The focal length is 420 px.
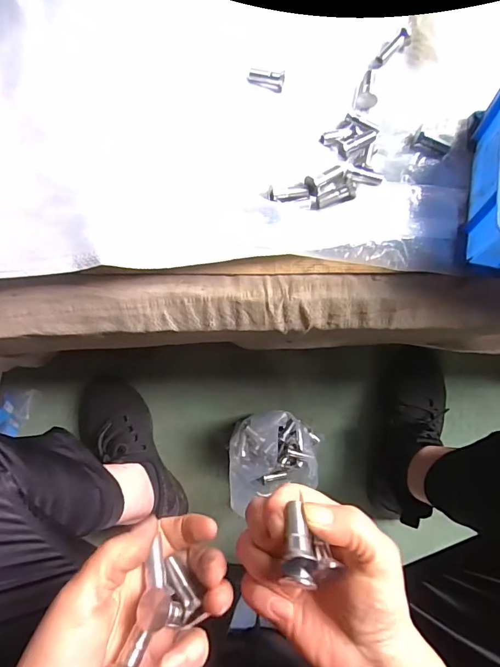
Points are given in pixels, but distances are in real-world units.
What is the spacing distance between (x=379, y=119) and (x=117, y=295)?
298 millimetres

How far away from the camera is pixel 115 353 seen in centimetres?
67.6

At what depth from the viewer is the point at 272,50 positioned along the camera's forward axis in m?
0.418

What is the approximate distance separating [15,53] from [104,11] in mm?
92

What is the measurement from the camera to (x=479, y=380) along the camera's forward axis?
2.153ft

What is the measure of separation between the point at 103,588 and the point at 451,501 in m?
0.382

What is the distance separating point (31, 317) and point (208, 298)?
0.553 ft

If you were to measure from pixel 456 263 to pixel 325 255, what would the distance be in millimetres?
113

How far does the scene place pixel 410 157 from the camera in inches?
15.66

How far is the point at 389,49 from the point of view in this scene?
1.365ft

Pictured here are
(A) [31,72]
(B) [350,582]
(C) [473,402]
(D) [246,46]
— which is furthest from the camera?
(C) [473,402]

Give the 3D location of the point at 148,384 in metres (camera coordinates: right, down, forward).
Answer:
(-0.164, 0.083, 0.682)

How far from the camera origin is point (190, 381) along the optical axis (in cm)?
69.2

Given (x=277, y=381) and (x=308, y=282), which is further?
(x=277, y=381)

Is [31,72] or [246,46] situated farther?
[246,46]

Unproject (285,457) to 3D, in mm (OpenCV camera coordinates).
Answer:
(49, 173, 589)

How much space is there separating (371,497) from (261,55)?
57.2 cm

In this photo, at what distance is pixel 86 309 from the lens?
39.2cm

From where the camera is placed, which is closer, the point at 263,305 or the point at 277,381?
the point at 263,305

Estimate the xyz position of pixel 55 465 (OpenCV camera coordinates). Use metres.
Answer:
(-0.186, 0.127, 0.406)

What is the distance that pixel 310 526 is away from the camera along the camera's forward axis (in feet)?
0.731

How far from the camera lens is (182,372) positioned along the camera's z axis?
0.693 metres

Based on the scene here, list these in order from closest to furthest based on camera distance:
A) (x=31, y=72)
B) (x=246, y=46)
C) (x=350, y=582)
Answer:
1. (x=350, y=582)
2. (x=31, y=72)
3. (x=246, y=46)
